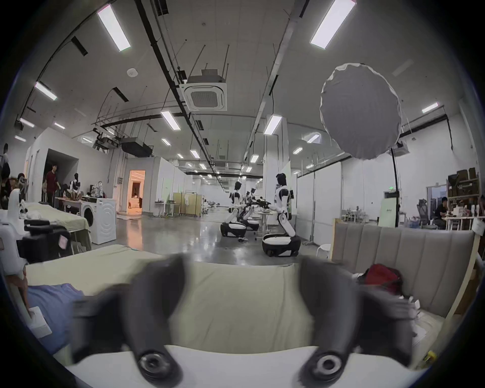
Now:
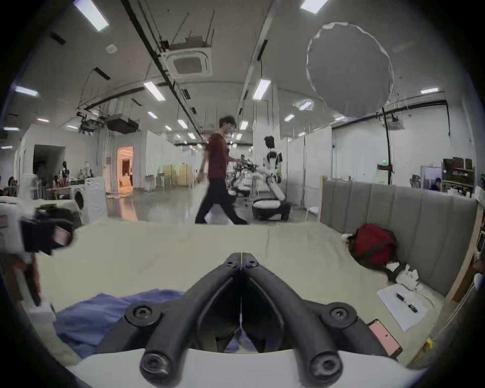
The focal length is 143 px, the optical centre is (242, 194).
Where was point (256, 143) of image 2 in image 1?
[266, 176]
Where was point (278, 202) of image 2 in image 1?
[289, 239]
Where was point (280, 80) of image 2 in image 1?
[290, 114]
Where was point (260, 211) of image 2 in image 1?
[271, 247]
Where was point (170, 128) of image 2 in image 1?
[182, 157]
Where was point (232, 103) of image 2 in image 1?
[243, 136]
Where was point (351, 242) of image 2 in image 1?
[361, 281]
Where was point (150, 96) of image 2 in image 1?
[165, 124]
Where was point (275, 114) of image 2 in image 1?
[285, 148]
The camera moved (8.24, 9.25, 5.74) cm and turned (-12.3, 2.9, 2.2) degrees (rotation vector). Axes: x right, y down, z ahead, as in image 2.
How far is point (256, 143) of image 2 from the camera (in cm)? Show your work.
In image 1: (266, 176)
Lens distortion: small
Corrected for the turn = (266, 176) rotated by (12.3, -2.9, -2.2) degrees = (258, 143)
Parallax in x = 258 − 256 = 2 px, too small to triangulate
Estimated depth ≈ 577.0 cm
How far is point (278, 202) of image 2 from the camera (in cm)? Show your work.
In image 1: (289, 239)
Lens distortion: small
Corrected for the turn = (289, 239) rotated by (12.3, -2.9, -2.2) degrees = (280, 205)
Parallax in y = 205 − 202 = 3 px, too small to triangulate
Estimated depth ≈ 249.8 cm
